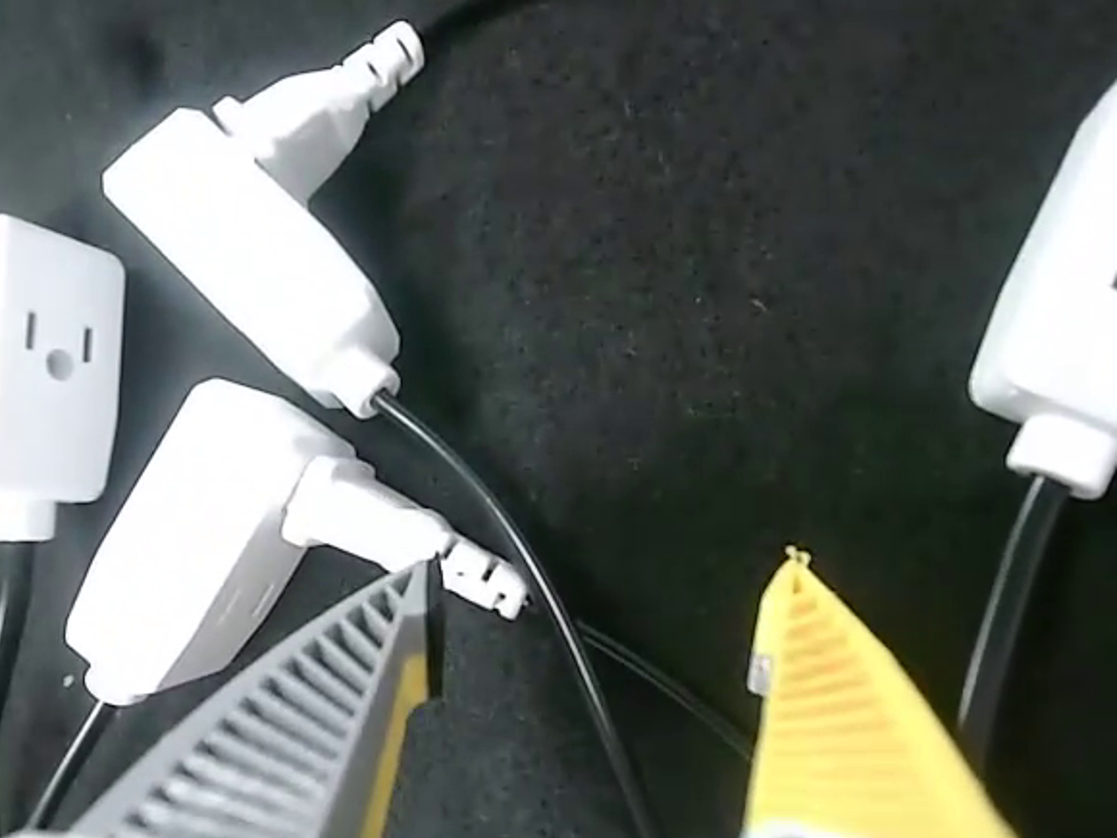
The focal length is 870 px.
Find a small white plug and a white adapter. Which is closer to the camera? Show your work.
Small white plug: at (10, 307), depth ≈ 15.1 cm
White adapter: at (1046, 366), depth ≈ 11.3 cm
Comparison: 11.3 < 15.1
Closer: white adapter
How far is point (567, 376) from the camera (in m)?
0.146
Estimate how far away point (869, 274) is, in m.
0.136
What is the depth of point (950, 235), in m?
0.133
